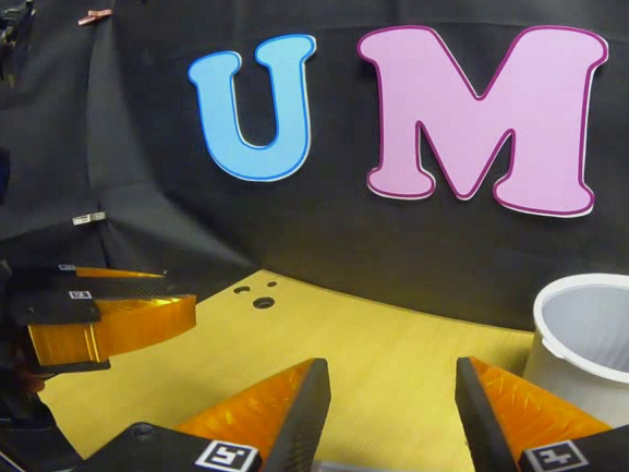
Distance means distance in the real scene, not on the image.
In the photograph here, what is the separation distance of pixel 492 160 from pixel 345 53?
30.0cm

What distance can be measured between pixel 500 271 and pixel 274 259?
0.549m

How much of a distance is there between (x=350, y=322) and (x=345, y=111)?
0.473 metres

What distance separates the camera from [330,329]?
0.692 metres

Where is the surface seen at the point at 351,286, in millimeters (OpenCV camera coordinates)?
(80, 128, 769)

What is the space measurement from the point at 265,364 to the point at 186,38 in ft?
2.682

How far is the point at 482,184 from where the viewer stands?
46.4 centimetres

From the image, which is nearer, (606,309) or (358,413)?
(606,309)

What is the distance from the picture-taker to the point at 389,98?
1.562ft

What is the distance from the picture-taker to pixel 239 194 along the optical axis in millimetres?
809

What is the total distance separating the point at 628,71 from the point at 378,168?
1.394 feet

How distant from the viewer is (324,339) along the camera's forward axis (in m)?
0.661

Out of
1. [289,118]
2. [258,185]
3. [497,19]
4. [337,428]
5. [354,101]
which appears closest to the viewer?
[497,19]

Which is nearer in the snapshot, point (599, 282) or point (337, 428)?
point (599, 282)

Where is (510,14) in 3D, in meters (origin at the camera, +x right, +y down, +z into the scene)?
(0.237, -0.330, 0.310)

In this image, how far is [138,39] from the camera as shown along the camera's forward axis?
0.786 m

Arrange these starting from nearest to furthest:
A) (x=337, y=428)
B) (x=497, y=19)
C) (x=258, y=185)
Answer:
(x=497, y=19) → (x=337, y=428) → (x=258, y=185)

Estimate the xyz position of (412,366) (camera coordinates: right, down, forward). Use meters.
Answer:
(0.158, 0.260, 0.546)

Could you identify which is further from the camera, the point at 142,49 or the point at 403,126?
the point at 142,49

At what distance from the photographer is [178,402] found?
502mm

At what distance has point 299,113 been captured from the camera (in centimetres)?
58.6

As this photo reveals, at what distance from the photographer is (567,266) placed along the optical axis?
0.446 m

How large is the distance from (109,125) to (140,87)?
15.8cm
